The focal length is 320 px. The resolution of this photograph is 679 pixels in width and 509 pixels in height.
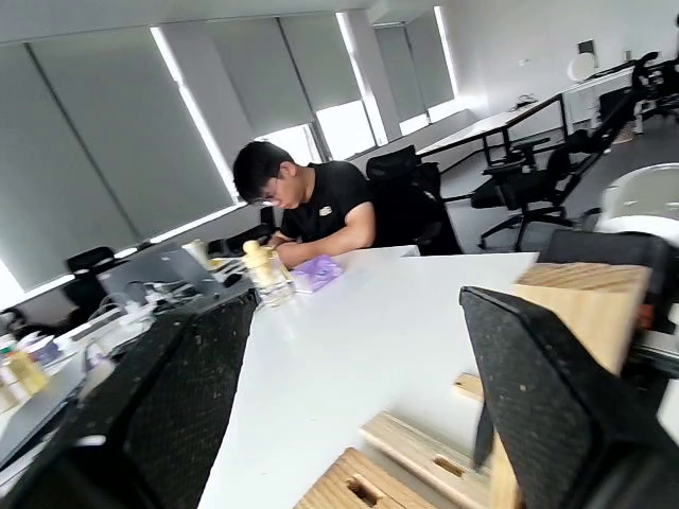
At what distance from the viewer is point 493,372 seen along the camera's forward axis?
0.262 feet

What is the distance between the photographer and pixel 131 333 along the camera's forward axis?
113.2 cm

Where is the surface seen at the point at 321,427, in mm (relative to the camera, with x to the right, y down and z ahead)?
(-37, 195, 413)

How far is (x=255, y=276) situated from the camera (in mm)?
850

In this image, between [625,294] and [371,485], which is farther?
[371,485]

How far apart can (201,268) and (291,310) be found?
0.306 metres

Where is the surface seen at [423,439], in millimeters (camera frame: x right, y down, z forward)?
(77, 173, 341)

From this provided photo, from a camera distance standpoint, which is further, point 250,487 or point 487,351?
point 250,487

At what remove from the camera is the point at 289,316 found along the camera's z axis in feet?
2.551

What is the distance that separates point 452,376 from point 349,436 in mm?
148

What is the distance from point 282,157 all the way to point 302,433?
959 millimetres

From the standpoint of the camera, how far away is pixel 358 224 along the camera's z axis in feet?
3.500

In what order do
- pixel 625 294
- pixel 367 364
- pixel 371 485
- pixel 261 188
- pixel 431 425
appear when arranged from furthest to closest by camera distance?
pixel 261 188
pixel 367 364
pixel 431 425
pixel 371 485
pixel 625 294

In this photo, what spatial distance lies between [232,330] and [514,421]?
71mm

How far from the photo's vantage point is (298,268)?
0.882 meters

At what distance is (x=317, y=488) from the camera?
1.012 feet

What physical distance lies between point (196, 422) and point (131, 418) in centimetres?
1.8

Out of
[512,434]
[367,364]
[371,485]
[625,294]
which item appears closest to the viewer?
[512,434]

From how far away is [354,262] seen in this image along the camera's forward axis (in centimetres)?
95.8

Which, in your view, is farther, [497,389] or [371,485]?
[371,485]

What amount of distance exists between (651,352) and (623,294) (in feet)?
0.151

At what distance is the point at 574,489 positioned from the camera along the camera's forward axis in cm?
5.2

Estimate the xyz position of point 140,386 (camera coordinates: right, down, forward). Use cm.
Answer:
(-3.6, 1.9, 5.6)
